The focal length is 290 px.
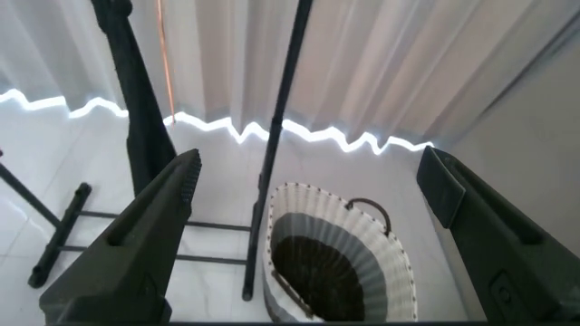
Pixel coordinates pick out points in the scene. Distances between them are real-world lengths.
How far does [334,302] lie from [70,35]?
144.9 cm

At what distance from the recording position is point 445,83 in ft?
4.139

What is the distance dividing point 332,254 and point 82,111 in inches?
52.31

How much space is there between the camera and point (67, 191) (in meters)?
1.200

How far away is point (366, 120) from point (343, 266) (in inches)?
28.95

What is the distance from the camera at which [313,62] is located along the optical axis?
1.224 metres

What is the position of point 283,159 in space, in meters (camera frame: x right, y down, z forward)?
(-0.025, -0.015, 1.474)

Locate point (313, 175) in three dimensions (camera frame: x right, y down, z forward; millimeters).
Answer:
(124, 61, 1463)

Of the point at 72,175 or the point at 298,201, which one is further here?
the point at 72,175

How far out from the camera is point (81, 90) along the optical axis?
4.391ft

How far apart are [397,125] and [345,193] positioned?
17.32 inches

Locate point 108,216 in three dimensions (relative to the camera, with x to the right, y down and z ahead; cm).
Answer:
(-72.8, 21.9, 117.4)

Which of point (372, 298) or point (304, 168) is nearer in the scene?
point (372, 298)

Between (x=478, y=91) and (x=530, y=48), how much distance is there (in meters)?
0.231

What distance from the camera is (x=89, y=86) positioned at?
1.329m

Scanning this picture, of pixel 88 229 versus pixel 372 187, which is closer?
pixel 88 229

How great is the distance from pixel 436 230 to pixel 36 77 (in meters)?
1.967

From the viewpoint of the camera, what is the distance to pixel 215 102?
4.684ft

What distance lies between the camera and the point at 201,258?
1160 mm

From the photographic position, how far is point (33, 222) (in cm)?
110.4

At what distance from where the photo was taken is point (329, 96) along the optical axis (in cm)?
136.3
